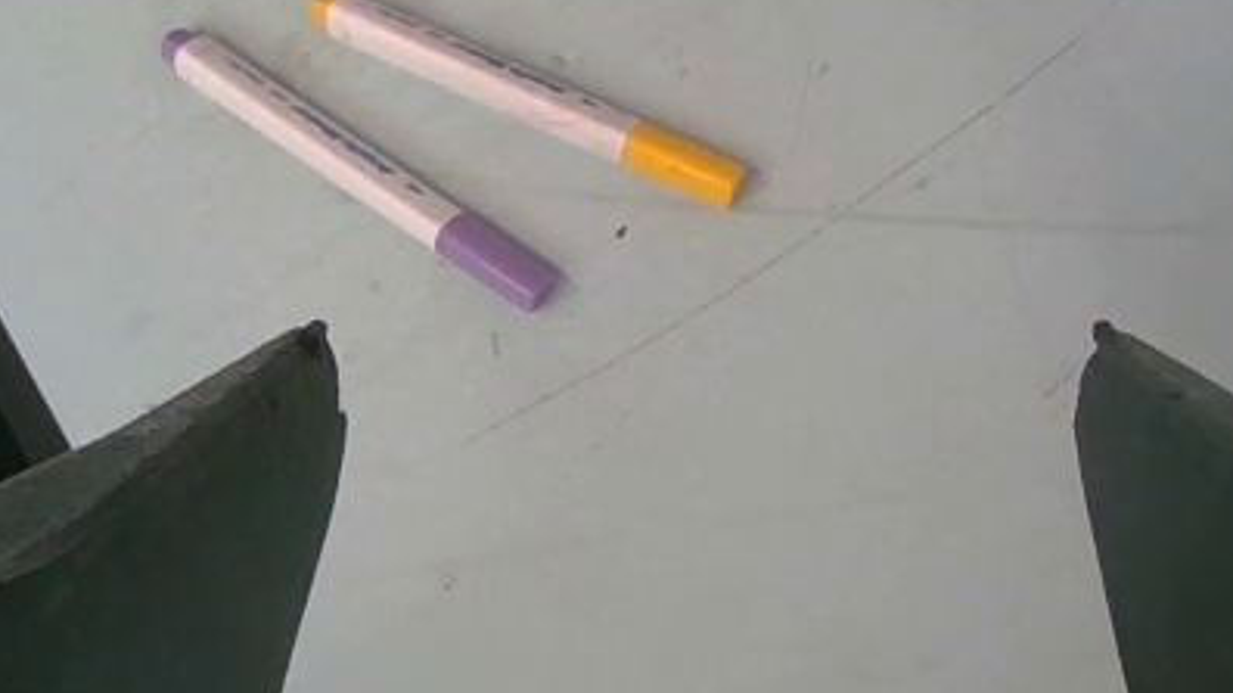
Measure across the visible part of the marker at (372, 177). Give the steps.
Physical span ≈ 12.3 cm
Opposite edges: (166, 38), (547, 295)
Span in the image = √((547 − 166)² + (295 − 38)²) = 460 px
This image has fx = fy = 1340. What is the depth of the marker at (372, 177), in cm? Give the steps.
Distance = focal length × physical span / span in the image = 1340 × 12.3 / 460 = 35.8 cm
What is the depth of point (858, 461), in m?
0.34
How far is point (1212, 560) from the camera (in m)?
0.11
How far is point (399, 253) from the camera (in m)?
0.36
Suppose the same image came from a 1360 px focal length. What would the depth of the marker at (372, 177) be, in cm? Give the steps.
Distance = focal length × physical span / span in the image = 1360 × 12.3 / 460 = 36.4 cm
